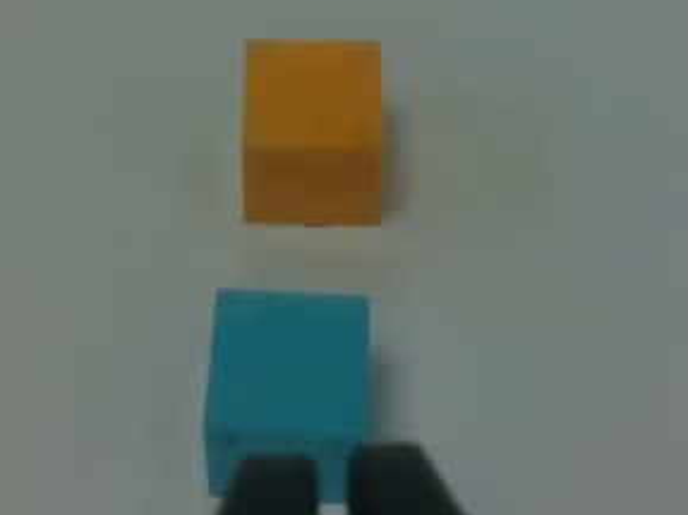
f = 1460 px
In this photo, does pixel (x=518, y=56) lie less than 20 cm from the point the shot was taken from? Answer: Nope
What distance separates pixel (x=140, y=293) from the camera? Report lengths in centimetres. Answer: Approx. 42.7 cm
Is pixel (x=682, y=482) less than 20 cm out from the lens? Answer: Nope
